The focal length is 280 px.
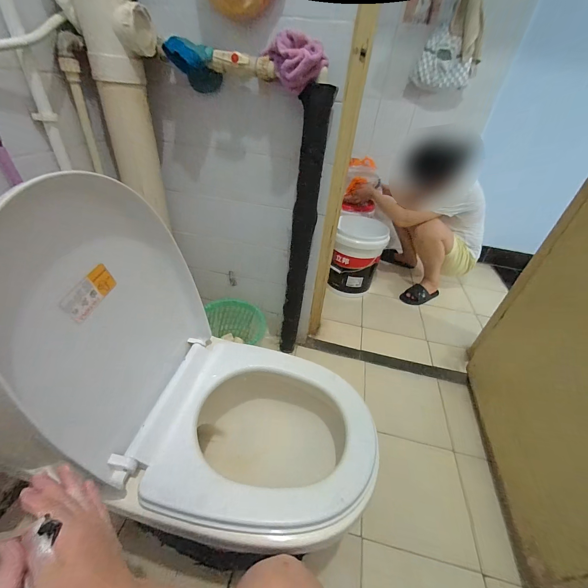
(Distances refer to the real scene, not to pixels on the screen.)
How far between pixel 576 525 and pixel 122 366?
935 mm

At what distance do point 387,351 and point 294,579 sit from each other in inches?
39.87

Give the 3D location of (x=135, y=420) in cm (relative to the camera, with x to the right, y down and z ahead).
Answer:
(-27.9, 22.2, 49.1)

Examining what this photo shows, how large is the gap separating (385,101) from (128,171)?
1.489 meters

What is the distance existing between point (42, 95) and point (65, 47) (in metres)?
0.115

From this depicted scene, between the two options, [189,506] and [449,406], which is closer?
[189,506]

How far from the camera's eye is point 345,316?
1391 millimetres

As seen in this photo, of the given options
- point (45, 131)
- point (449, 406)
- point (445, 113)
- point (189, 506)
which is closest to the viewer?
point (189, 506)

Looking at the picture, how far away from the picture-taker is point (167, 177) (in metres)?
0.916

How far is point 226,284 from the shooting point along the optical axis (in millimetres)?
1153

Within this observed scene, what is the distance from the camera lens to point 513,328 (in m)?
0.936

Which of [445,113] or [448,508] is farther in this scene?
[445,113]

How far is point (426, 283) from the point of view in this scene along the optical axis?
5.162 ft

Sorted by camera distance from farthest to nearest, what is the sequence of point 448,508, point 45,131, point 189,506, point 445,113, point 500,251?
point 500,251 > point 445,113 > point 448,508 > point 45,131 > point 189,506

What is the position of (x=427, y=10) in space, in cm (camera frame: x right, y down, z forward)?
(62.6, -133.2, 131.1)

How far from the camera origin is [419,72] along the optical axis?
143.6 centimetres

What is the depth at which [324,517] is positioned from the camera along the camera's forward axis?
0.433 m

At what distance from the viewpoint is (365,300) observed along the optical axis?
4.987 ft

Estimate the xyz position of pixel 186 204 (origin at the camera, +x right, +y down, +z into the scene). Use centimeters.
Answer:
(-37.0, -30.9, 96.2)

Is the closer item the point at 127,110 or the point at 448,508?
the point at 127,110

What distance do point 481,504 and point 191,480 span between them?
34.47 inches

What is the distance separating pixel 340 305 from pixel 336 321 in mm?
161

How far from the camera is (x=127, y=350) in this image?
1.577 feet
